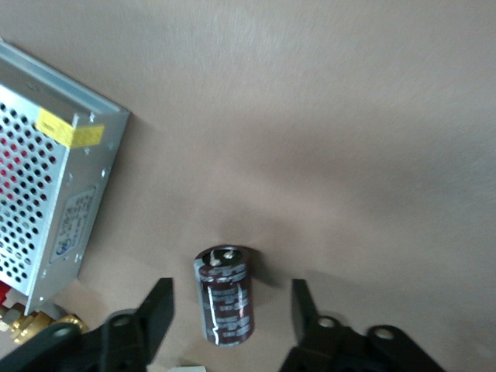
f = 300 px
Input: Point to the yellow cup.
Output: This photo doesn't show any yellow cup.
